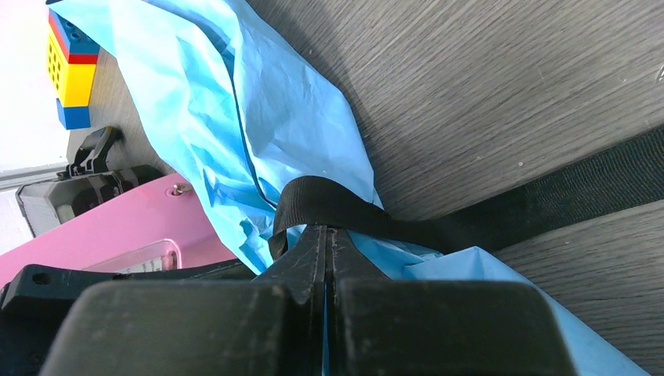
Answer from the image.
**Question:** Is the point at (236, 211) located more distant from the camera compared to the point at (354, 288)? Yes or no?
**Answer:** Yes.

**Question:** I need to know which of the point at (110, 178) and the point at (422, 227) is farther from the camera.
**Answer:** The point at (110, 178) is the more distant one.

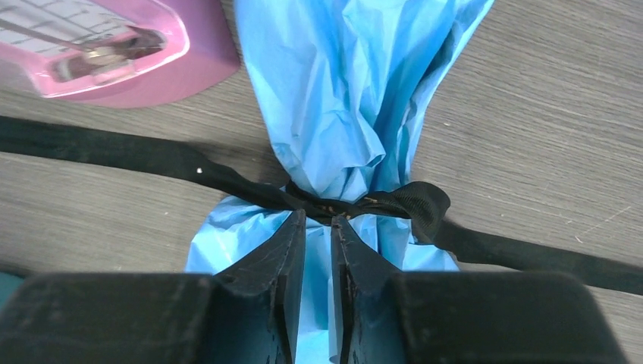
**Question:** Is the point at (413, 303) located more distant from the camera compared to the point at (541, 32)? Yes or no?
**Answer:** No.

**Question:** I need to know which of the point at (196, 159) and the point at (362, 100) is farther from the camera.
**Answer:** The point at (196, 159) is the more distant one.

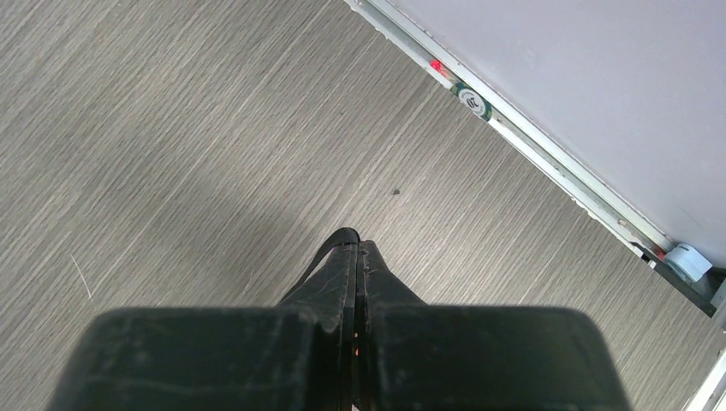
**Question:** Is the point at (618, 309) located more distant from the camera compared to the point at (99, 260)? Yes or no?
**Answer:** Yes.

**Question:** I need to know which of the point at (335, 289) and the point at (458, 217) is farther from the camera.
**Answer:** The point at (458, 217) is the more distant one.

